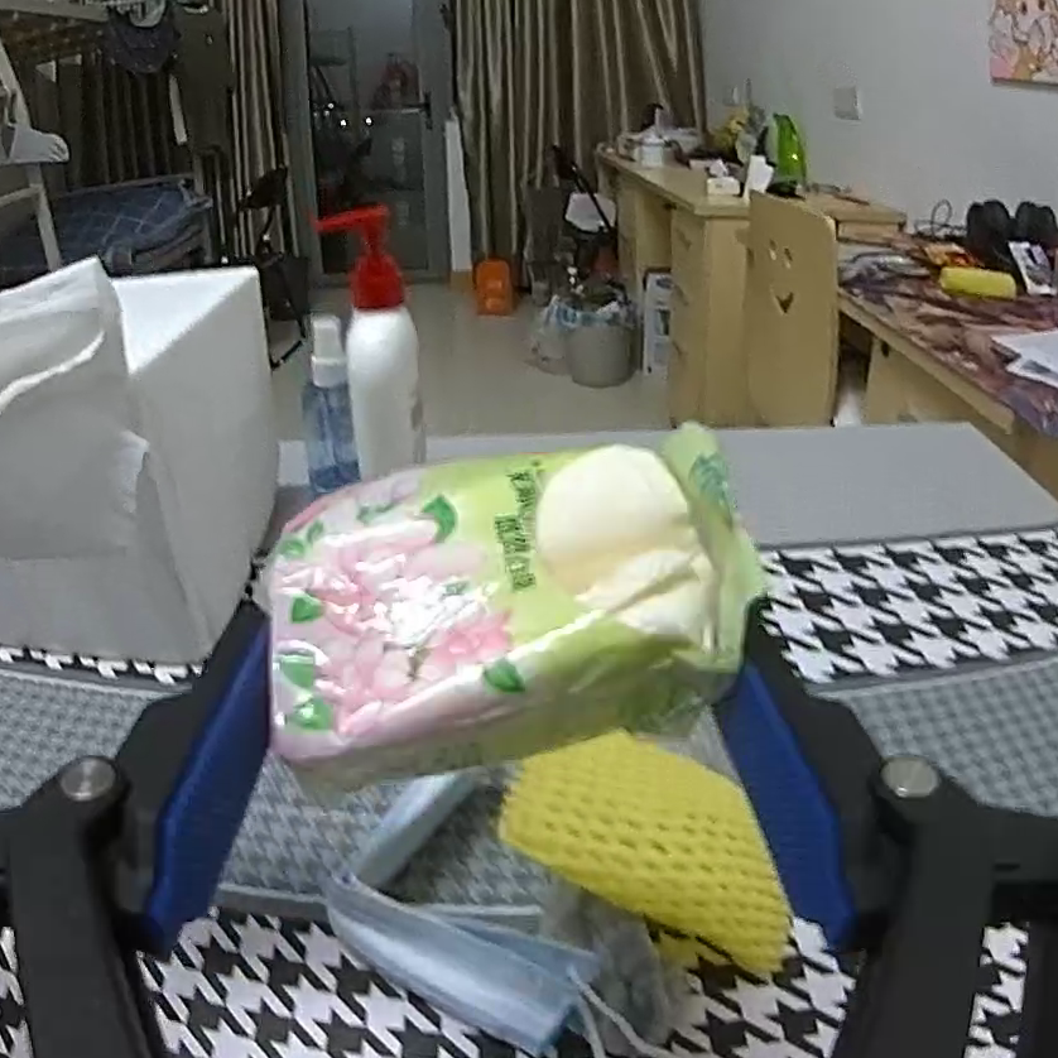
The actual length of the tissue pack at pixel column 484, row 609 is close to 73 millimeters.
Straight-line distance, the blue face mask at pixel column 511, row 985 to the tissue pack at pixel column 484, row 609: 164 millimeters.
Seen from the camera, the tissue pack at pixel column 484, row 609 lies at a depth of 109 millimeters.
